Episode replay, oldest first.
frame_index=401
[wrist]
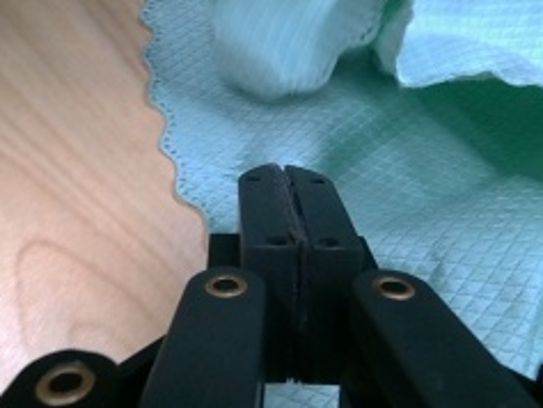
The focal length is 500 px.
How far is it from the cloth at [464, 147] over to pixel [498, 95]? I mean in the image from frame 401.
2.0 centimeters.
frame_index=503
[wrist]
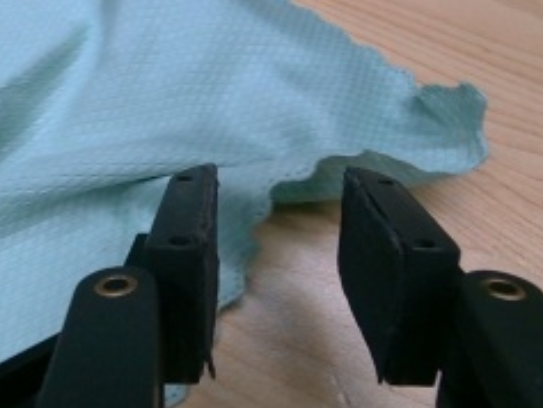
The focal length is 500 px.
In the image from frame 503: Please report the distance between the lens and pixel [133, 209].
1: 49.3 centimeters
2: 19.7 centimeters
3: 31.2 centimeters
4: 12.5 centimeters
4
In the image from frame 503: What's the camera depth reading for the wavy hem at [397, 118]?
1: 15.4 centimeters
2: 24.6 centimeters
1
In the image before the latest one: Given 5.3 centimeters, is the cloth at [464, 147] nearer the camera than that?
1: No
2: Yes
1
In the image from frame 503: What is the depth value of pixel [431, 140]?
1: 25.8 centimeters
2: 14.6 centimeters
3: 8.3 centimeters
2
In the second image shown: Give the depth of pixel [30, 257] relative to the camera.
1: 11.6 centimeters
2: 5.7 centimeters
1
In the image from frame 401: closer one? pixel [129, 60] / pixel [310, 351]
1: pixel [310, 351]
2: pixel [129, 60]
1
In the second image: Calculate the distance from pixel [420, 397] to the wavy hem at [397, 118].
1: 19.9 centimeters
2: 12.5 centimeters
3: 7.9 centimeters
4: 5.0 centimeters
3
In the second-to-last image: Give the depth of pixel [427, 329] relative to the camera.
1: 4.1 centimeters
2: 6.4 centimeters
2
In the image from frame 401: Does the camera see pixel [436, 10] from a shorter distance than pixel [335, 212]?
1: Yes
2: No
2
